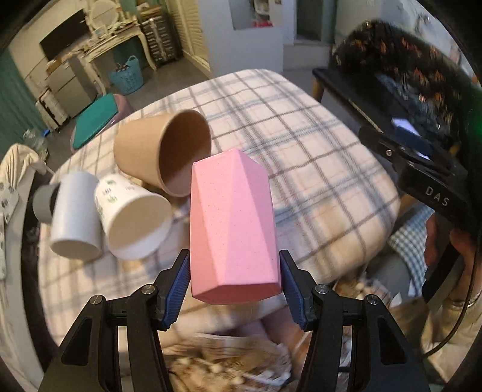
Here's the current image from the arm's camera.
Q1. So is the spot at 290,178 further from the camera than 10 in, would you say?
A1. No.

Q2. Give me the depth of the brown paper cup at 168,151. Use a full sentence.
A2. The brown paper cup at 168,151 sits 22.4 cm from the camera.

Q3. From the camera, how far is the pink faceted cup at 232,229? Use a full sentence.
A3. Measured from the camera, the pink faceted cup at 232,229 is 9.4 cm away.

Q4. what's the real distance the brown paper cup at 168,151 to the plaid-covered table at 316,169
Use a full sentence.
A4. The vector from the brown paper cup at 168,151 to the plaid-covered table at 316,169 has a length of 18.5 cm.

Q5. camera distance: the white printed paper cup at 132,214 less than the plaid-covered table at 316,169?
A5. Yes.

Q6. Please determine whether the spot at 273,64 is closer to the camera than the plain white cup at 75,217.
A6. No.

